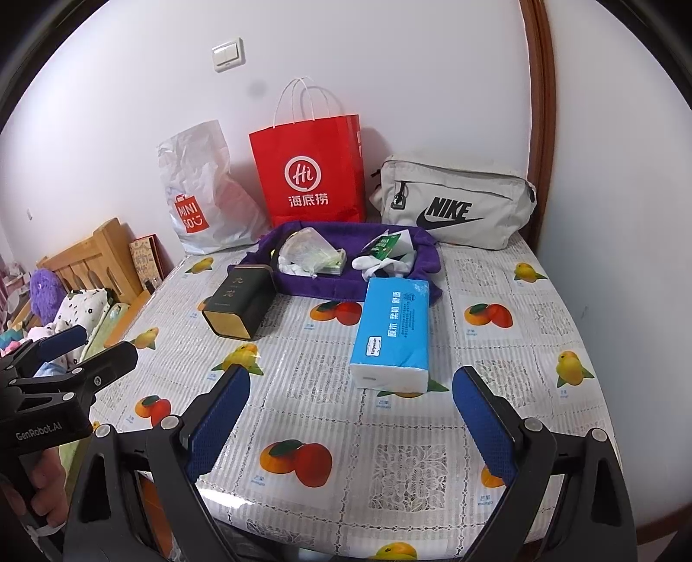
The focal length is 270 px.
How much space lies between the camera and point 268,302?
0.443m

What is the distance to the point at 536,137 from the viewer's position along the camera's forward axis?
0.483 meters

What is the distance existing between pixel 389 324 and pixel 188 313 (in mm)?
395

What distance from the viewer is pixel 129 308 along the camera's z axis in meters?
0.811

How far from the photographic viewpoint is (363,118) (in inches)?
21.78

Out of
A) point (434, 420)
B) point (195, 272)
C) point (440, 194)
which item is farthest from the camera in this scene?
point (195, 272)

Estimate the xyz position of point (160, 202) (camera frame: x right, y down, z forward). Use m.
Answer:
(-0.666, -0.322, 0.715)

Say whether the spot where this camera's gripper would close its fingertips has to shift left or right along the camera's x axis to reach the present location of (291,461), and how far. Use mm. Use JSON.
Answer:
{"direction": "left", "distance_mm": 67}

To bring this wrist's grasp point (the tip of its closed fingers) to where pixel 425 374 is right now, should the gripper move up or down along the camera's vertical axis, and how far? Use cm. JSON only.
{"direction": "down", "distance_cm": 5.1}

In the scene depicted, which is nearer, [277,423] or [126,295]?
[277,423]

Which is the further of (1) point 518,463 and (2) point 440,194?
(2) point 440,194

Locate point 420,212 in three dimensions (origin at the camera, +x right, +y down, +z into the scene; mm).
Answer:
(145, -172, 530)

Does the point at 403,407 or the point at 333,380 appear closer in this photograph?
the point at 403,407

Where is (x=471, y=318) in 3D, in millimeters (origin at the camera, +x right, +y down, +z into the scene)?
(186, 38, 382)

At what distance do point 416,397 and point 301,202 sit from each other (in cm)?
48.4

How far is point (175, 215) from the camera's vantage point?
55.1 centimetres

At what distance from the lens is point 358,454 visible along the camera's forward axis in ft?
0.827

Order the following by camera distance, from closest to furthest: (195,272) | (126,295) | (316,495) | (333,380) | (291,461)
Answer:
(316,495) → (291,461) → (333,380) → (195,272) → (126,295)

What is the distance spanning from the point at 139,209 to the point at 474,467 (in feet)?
3.840

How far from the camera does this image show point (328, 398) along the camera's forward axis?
30.8 centimetres

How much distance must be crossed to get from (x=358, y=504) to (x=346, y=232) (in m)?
0.521

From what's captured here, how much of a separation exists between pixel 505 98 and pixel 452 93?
0.151 metres

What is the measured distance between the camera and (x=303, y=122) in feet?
1.521

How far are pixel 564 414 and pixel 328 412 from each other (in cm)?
30.5

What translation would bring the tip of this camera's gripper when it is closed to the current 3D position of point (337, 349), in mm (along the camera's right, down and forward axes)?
(-20, 42, 242)

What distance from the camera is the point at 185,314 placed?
45.6cm

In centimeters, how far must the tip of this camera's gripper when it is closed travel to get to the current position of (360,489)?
18.5
